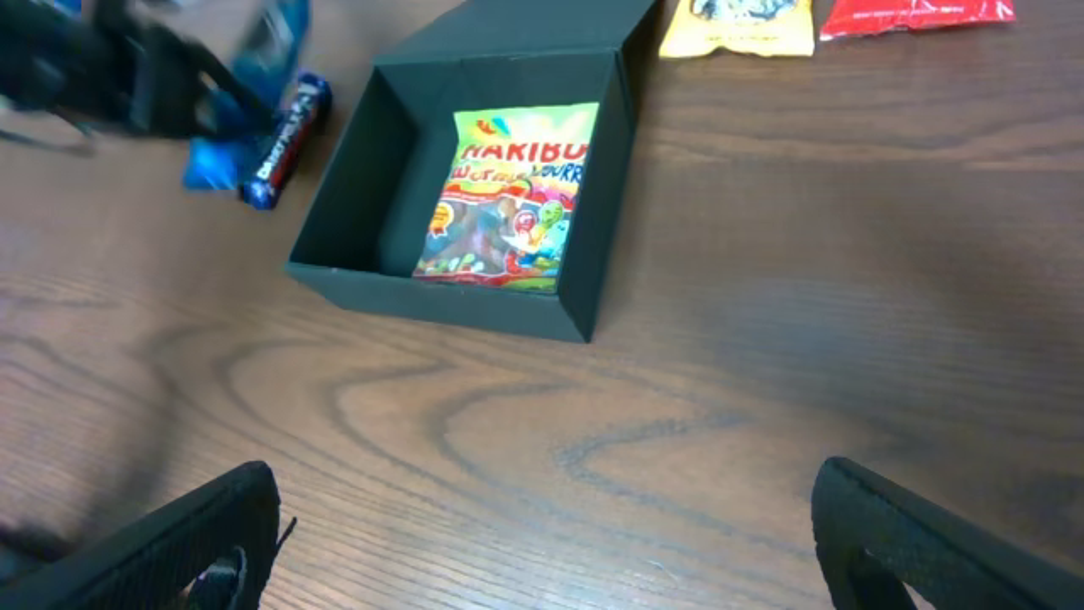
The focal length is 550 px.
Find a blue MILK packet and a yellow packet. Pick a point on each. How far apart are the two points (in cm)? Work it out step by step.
Blue MILK packet: pixel (265, 60), depth: about 38.4 cm
Yellow packet: pixel (763, 27), depth: about 41.0 cm
Gap in the image plane: about 36.3 cm
Depth gap = 41.0 - 38.4 = 2.6 cm
Distance = sqrt(gap in the image plane^2 + depth gap^2) = sqrt(36.3^2 + 2.6^2) = 36.4 cm
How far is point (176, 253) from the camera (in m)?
0.528
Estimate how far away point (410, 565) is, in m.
0.343
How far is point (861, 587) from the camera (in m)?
0.079
